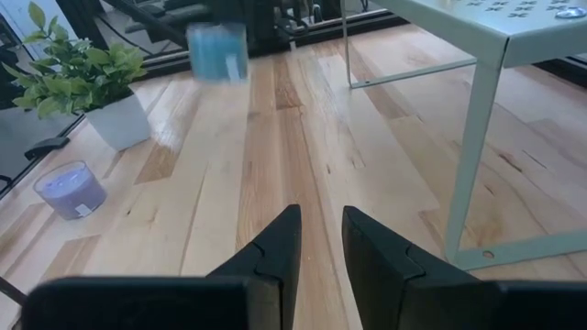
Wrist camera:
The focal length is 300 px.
Prompt: Depth to the spot at pixel x=510, y=186, please.
Response: 25.3 cm.

Prompt: Could you tell me how far apart the spot at pixel x=413, y=261 and the spot at pixel x=271, y=87 really are?
Response: 48.1 cm.

Prompt: For the spot at pixel x=282, y=189 and the spot at pixel x=534, y=219, whose distance to the camera is larger?
Response: The spot at pixel x=282, y=189.

Prompt: Depth check: is the spot at pixel x=271, y=87 in front of the spot at pixel x=413, y=261 from the camera's point of view?
Response: No.

Prompt: What's the camera's distance to the spot at pixel x=514, y=217?
Response: 22.9 cm.

